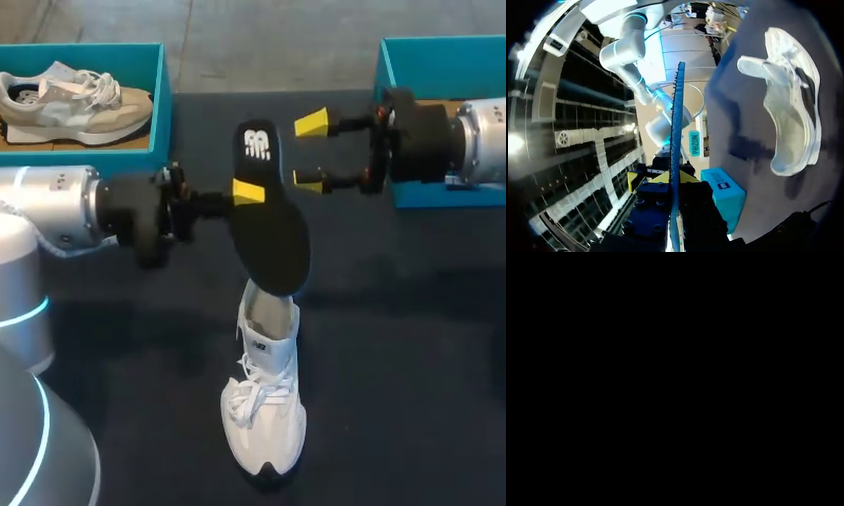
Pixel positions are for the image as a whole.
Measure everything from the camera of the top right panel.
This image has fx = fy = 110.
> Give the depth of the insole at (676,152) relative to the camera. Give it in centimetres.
Roughly 8.8 centimetres.
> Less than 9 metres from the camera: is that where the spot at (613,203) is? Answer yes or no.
Yes.
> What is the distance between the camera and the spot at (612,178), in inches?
Roughly 174.1 inches.
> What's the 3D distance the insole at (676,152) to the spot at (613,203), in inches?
Roughly 247.4 inches.
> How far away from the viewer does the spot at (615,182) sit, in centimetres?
Roughly 463.4 centimetres.
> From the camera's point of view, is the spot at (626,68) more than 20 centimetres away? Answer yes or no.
Yes.
